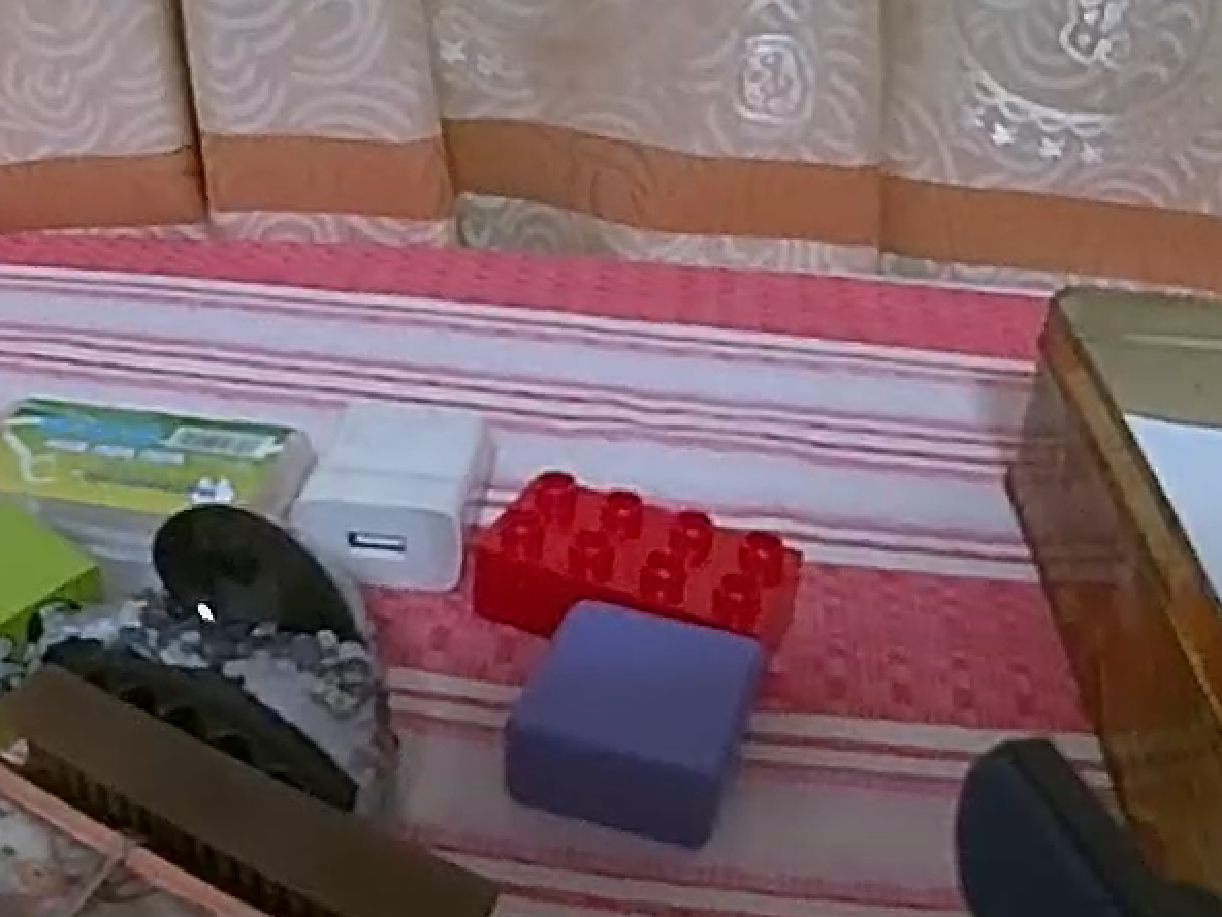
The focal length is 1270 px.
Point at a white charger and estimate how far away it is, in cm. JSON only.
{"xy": [395, 498], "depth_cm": 27.4}
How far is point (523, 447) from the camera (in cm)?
33.1
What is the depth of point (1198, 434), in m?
0.301
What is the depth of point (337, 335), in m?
0.390
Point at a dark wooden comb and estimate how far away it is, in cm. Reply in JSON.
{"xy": [281, 849], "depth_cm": 18.1}
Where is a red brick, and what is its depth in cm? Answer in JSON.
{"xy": [636, 560], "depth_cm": 25.8}
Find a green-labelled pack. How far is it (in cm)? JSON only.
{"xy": [137, 447], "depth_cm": 27.9}
